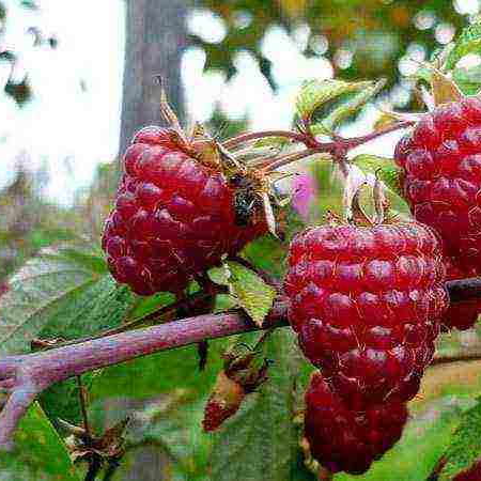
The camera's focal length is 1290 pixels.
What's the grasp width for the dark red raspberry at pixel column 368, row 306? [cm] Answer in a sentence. The dark red raspberry at pixel column 368, row 306 is roughly 2.3 cm across.
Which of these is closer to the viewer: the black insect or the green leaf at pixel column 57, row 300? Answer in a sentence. Looking at the black insect and the green leaf at pixel column 57, row 300, the camera sits closer to the black insect.
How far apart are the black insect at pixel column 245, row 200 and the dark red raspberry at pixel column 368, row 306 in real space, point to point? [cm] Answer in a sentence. Measured in 3D, the distance from the black insect at pixel column 245, row 200 to the dark red raspberry at pixel column 368, row 306 is 2.6 cm.
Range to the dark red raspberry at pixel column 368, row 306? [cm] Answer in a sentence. Looking through the camera, the dark red raspberry at pixel column 368, row 306 is about 18.6 cm away.
